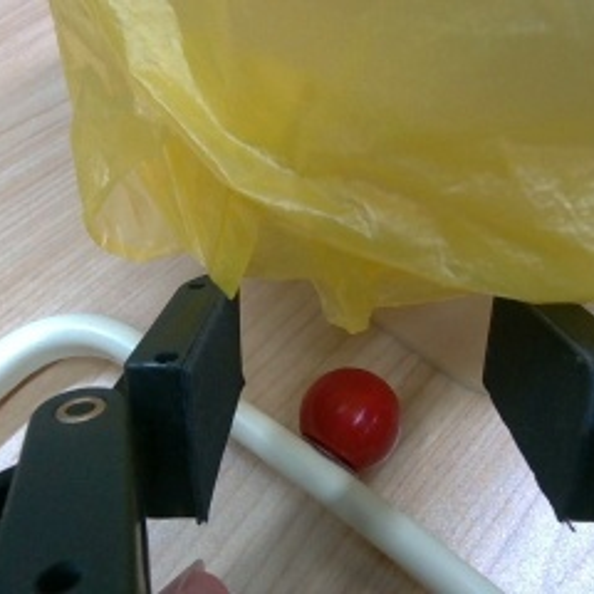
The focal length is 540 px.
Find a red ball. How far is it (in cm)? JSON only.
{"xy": [350, 409], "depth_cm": 12.8}
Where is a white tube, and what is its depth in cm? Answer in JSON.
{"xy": [63, 337], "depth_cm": 13.7}
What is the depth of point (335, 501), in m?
0.12
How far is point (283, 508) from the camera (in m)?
0.14
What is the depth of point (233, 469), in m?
0.14
